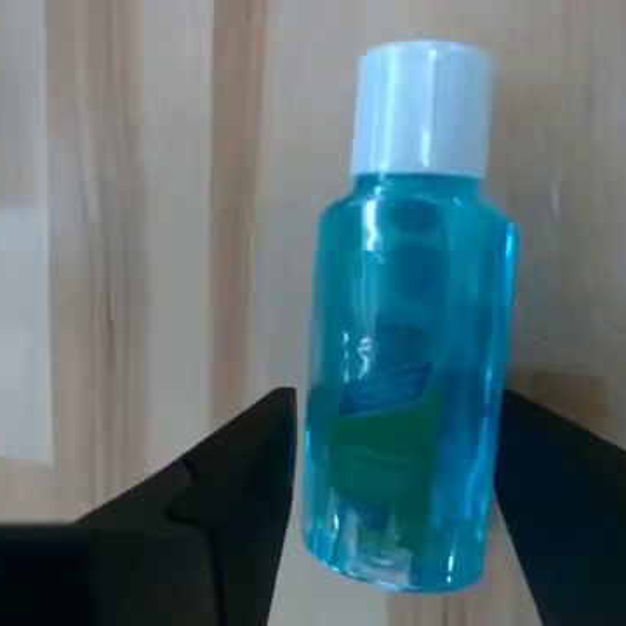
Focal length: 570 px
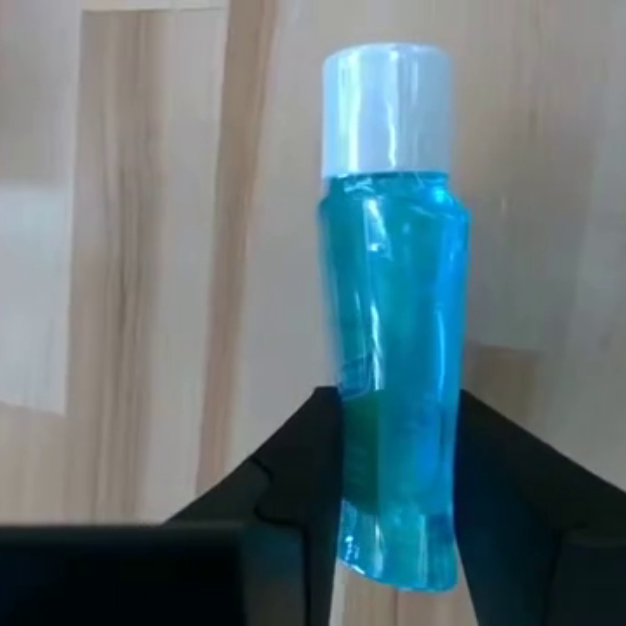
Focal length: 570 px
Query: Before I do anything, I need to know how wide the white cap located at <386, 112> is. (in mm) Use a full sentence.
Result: A grasp on the white cap located at <386, 112> requires a jaw opening of about 21 mm.
